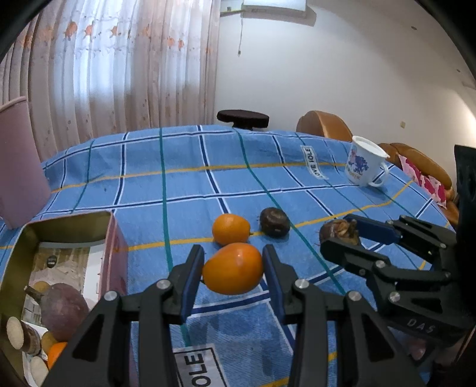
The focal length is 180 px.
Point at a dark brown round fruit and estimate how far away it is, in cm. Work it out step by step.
Position in the image: (274, 221)
Edges: (275, 207), (275, 238)
Apparent size = 238 - 207 = 31 px
True size ≈ 3.7 cm
Depth = focal length · true size / apparent size = 180 · 3.7 / 31 = 21.5 cm
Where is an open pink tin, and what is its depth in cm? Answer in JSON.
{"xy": [114, 238], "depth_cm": 13.7}
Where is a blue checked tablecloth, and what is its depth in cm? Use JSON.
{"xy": [178, 184], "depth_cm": 27.8}
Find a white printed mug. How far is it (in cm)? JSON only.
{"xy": [364, 163], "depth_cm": 32.1}
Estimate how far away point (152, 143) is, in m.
0.31
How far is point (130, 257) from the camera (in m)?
0.16
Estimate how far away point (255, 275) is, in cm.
10.4
